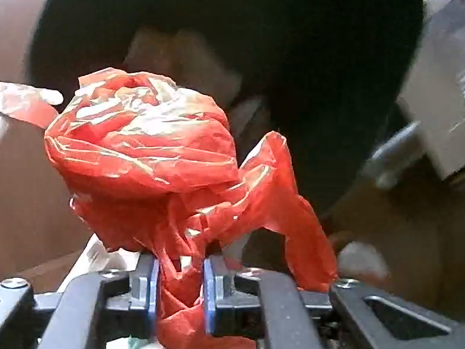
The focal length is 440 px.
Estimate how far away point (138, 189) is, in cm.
12.4
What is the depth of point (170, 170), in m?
0.125
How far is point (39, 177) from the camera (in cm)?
46.8
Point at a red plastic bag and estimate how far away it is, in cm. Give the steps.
Pixel: (140, 148)
Edges: (121, 247), (284, 139)
Apparent size = √((284 − 121)² + (247 − 139)²) = 196 px
Actual size ≈ 6.1 cm
Distance = focal length × actual size / apparent size = 440 × 6.1 / 196 = 13.7 cm
